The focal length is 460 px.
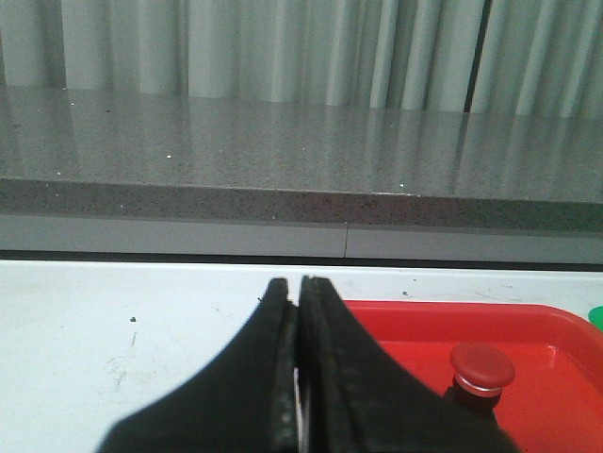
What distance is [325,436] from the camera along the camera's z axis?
0.073 meters

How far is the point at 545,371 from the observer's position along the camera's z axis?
1.309 ft

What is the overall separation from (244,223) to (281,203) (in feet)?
0.167

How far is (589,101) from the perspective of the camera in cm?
119.3

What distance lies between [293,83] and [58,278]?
0.704 meters

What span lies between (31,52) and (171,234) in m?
0.727

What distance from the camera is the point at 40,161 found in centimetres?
55.6

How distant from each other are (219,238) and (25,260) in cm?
21.8

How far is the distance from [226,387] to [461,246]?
1.786ft

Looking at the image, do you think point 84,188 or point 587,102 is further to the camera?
point 587,102

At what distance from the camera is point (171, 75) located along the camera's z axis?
1.048 m

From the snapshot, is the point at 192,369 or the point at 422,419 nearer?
the point at 422,419

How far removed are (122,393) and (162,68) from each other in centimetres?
83.1

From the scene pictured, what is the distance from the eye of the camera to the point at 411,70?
1014 millimetres

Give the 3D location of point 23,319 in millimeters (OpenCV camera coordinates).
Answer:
(-256, 104, 427)

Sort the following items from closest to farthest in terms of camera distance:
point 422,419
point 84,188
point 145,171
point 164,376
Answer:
point 422,419 < point 164,376 < point 84,188 < point 145,171

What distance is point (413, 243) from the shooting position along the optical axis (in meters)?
0.566

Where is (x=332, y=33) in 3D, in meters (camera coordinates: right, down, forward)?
(0.064, -0.368, 0.993)

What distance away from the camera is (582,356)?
0.401 meters

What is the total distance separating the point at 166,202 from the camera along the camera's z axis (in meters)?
0.516

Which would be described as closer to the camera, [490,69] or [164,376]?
[164,376]

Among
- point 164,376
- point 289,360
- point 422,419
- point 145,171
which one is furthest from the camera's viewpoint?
point 145,171

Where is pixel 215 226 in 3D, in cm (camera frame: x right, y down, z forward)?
(-10.1, 2.5, 53.7)
